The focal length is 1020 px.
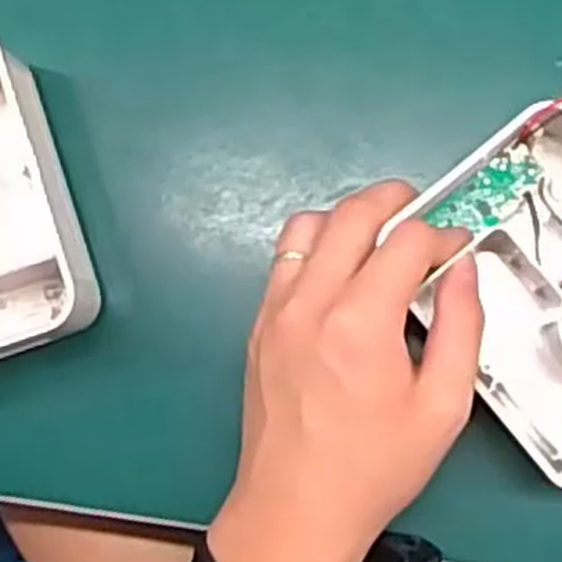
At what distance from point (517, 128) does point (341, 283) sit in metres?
0.095

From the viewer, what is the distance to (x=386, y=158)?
17.08 inches

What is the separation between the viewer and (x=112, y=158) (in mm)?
450

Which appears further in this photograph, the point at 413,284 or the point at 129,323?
the point at 129,323

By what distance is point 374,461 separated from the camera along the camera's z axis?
35.6cm

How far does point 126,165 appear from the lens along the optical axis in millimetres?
448

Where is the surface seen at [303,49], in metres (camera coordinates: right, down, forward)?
(0.010, -0.101, 0.445)

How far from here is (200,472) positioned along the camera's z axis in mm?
419

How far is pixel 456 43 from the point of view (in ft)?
1.430

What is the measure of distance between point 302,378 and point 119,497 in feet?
0.384

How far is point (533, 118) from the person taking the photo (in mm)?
390

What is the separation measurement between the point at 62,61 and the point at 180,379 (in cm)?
15.2

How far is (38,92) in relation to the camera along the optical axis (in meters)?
0.454

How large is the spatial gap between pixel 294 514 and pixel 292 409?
38mm

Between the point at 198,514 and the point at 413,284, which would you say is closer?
the point at 413,284

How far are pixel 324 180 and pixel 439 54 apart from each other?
0.241ft

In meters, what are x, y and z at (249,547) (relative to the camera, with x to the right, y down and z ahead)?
(-0.011, 0.097, 0.371)

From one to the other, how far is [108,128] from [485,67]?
166 millimetres

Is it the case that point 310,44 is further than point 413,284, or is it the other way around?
point 310,44

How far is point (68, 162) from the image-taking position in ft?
1.473

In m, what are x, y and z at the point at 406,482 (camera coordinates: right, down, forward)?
(0.045, 0.073, 0.364)
